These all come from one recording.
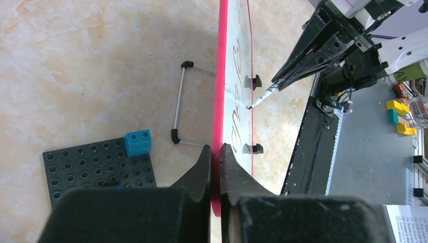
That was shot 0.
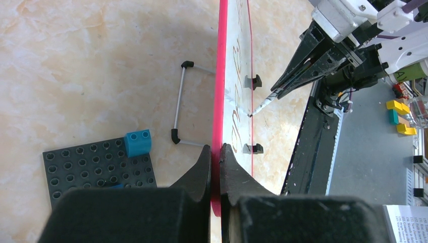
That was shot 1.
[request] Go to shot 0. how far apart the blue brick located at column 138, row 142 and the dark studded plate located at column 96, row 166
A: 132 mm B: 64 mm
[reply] B
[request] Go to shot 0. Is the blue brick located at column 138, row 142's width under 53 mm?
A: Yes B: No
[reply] A
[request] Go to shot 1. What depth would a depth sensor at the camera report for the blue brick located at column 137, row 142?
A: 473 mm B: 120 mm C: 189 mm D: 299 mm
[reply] D
